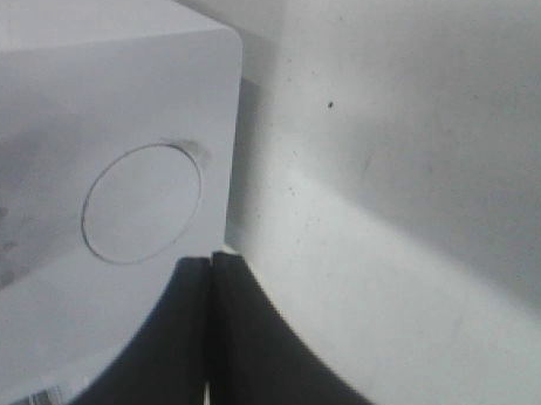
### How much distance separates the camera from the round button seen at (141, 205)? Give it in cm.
It's about 15.1 centimetres away.

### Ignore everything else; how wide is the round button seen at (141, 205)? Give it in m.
Looks like 0.034 metres.

